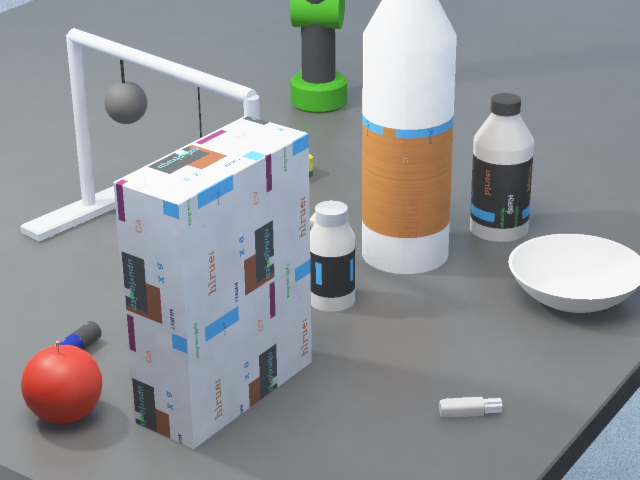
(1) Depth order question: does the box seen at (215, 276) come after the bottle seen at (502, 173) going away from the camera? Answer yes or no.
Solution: no
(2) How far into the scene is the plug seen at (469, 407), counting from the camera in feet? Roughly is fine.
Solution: 4 feet
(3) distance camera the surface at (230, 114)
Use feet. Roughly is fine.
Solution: 6 feet
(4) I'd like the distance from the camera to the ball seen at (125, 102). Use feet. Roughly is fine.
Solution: 5 feet
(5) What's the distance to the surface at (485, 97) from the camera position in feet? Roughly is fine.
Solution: 6 feet
